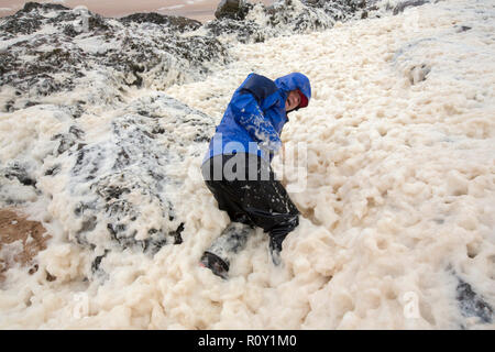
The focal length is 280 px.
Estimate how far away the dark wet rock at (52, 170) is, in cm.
383.2
